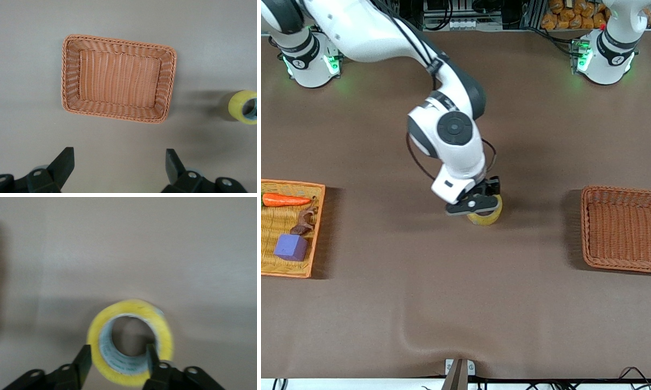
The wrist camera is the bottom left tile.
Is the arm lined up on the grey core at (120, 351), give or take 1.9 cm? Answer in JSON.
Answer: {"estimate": false}
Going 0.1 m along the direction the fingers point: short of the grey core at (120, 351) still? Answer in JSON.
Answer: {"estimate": false}
